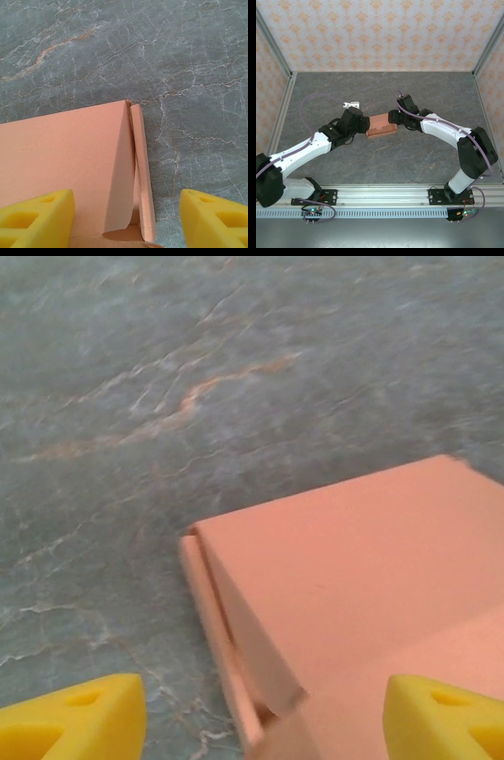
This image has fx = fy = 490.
Determine the axial distance between the fingertips and the box near (387, 578). A rough figure will do.
~8 cm
How far apart sideways are the gripper tips and the box near (387, 578), and in what direction? A rough figure will do.
Right: 4 cm
